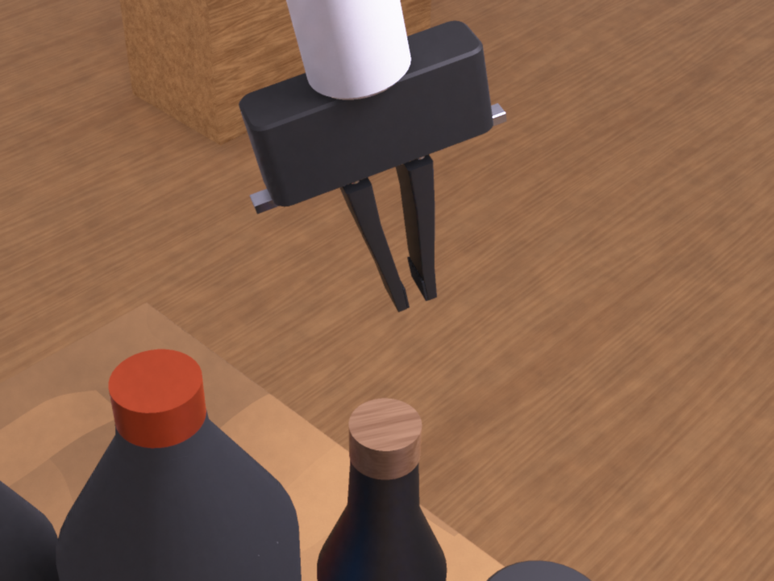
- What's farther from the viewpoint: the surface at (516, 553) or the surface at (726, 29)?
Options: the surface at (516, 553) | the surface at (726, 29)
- the surface at (726, 29)
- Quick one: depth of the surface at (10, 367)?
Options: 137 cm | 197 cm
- 197 cm
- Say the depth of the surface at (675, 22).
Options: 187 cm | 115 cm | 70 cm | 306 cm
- 306 cm
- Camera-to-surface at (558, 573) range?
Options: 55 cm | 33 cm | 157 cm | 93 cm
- 55 cm
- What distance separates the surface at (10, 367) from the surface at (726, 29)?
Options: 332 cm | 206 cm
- 206 cm
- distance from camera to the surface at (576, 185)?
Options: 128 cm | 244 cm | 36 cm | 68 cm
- 244 cm
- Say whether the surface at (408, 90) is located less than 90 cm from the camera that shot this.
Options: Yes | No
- Yes
